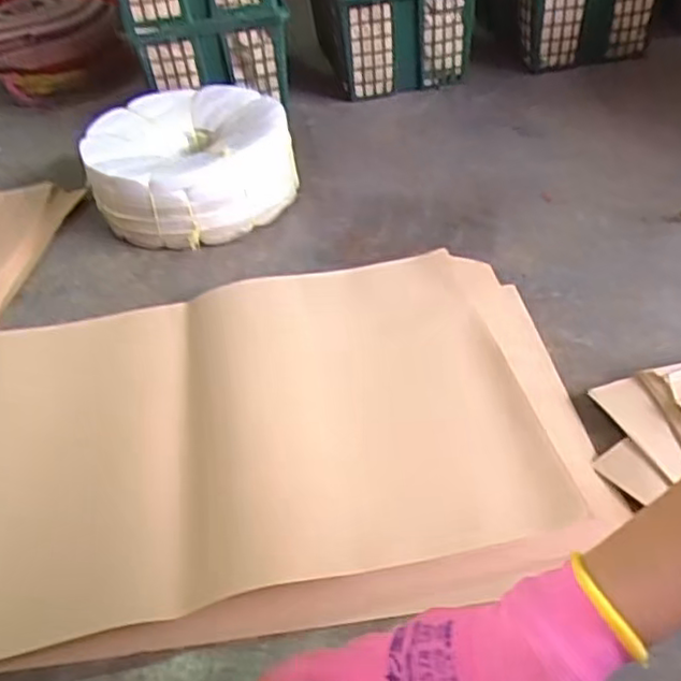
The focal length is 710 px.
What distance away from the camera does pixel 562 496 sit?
690 mm

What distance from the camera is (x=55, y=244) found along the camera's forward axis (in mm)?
1148

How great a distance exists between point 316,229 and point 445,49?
2.240ft

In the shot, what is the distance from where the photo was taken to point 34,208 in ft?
4.059

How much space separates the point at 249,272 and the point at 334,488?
15.52 inches

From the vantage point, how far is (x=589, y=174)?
125.2 cm

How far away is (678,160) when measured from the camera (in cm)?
122.3

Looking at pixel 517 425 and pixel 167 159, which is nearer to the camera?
pixel 517 425

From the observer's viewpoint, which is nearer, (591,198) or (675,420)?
(675,420)

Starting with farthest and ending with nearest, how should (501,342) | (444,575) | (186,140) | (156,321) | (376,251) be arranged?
(186,140), (376,251), (156,321), (501,342), (444,575)

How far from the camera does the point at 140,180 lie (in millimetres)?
1076

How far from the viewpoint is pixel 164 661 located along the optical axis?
2.019ft

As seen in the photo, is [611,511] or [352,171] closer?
[611,511]

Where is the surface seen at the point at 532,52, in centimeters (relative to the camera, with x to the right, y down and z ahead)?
(42.4, -63.8, 157.0)

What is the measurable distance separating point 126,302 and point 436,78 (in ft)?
3.082

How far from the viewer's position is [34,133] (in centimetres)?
156.2

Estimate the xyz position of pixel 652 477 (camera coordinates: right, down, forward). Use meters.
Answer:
(0.304, 0.134, 0.692)

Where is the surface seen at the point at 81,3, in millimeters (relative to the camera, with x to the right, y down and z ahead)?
(-656, -851, 1793)

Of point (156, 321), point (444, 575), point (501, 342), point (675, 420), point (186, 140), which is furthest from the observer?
point (186, 140)

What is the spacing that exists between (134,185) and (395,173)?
18.03 inches

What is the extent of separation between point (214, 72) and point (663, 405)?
3.484 ft

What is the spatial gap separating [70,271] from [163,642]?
65.9 centimetres

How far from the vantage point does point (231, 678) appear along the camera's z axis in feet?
1.969
